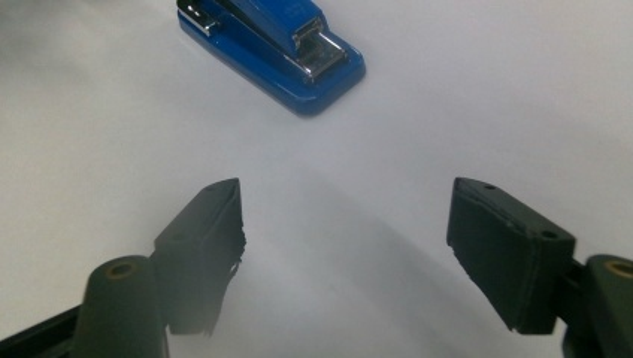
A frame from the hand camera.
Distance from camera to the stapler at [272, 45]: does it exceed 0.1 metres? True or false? True
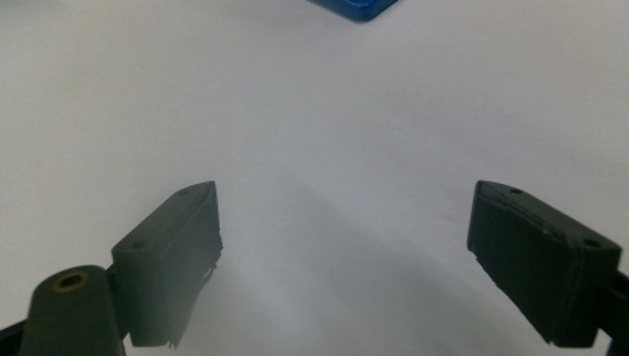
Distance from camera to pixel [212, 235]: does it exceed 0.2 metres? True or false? False
